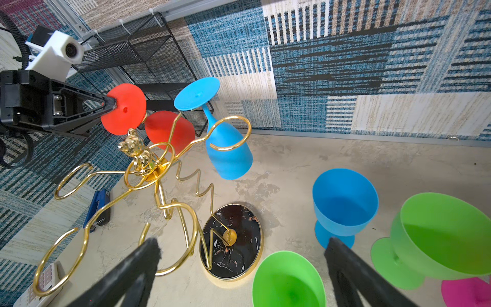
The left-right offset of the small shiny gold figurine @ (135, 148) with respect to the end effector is 11.4 cm to the left.
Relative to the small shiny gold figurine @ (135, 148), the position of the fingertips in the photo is lower.
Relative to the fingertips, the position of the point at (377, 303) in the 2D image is lower.
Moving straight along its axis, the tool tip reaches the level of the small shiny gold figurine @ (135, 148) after 10.8 cm.
